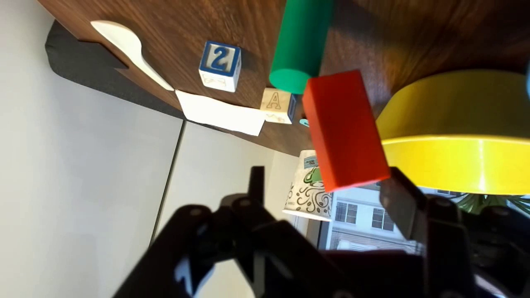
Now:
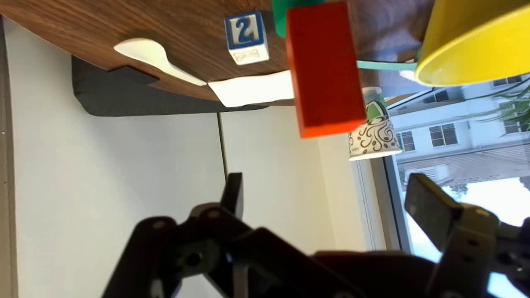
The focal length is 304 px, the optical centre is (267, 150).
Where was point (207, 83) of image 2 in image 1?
[174, 90]
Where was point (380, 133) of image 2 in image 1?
[317, 197]
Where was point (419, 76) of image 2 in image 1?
hidden
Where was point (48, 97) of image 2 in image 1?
[15, 37]
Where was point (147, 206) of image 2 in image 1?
[71, 185]
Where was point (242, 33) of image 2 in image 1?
[217, 60]
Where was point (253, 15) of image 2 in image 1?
[233, 49]
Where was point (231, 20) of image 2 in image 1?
[211, 45]
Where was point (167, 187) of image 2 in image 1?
[102, 173]
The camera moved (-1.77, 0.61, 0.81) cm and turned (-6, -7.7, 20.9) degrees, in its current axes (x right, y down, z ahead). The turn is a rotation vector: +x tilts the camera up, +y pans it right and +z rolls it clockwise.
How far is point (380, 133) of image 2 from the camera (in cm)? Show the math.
Same point in image 1: (317, 197)
Lens distortion: small
With the camera's turn undone = (317, 197) rotated by (6, 7.7, -20.9) degrees = (367, 138)
Shift in x = 367 - 380 = -13 px
Pixels from centre = 367 - 267 = 100 px
Depth = (focal length * move right - pixels from centre * move ahead) / shift = (304 * (-1.77) - 100 * 0.81) / (-13) = (-538.08 - 81) / (-13) = -619.08 / (-13) = 47.6 cm
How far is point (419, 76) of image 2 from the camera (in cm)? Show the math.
Same point in image 1: hidden, so can't triangulate
Depth ≈ 26.3 cm
